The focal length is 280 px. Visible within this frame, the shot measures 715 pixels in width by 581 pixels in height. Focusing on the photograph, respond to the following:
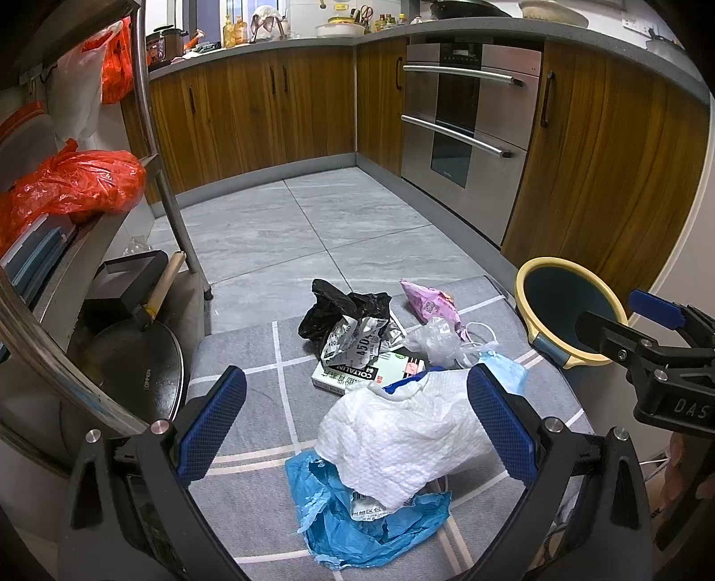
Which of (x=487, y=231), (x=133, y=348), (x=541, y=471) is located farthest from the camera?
(x=487, y=231)

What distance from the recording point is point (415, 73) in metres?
0.760

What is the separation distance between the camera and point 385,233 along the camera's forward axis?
100.7 cm

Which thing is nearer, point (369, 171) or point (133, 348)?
point (133, 348)

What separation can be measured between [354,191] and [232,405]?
1.309 metres

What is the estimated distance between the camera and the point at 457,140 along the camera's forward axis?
74.6 centimetres

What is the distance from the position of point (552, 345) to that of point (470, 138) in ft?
2.002

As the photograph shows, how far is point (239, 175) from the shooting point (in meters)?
1.284

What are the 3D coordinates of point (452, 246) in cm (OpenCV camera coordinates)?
(36.0, -17.5, 95.4)

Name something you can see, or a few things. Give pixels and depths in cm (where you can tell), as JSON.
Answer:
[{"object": "blue bag", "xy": [358, 532]}, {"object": "grey mat", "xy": [250, 357], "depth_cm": 36.2}, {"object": "bin", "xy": [568, 308], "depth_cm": 49.0}, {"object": "white paper towel", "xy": [402, 442], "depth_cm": 16.5}, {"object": "box", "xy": [353, 375]}]

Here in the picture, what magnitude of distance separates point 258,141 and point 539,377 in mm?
1475

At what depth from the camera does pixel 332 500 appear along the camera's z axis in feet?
0.669

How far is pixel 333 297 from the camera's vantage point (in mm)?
312

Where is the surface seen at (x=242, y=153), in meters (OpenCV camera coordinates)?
(-0.576, -0.725, 1.206)

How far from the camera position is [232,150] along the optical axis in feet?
3.847

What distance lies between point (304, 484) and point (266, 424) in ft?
0.322

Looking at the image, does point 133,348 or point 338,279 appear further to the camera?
point 338,279

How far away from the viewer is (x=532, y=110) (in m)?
0.452
